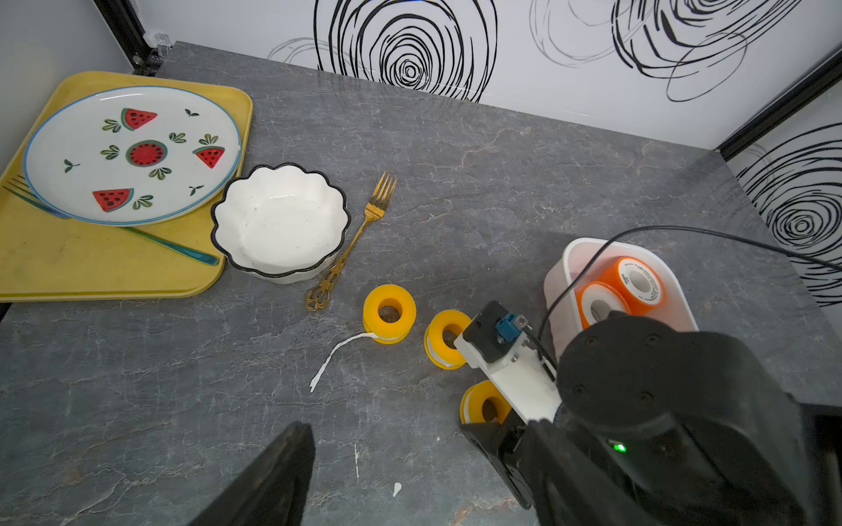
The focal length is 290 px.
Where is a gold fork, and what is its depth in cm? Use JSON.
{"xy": [360, 233], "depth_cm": 38.5}
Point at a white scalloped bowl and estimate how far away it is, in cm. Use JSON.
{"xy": [279, 222], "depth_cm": 35.7}
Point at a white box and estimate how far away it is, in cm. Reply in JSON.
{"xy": [569, 255], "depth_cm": 37.0}
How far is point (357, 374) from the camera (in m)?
0.309
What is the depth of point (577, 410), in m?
0.136
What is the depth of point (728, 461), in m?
0.107
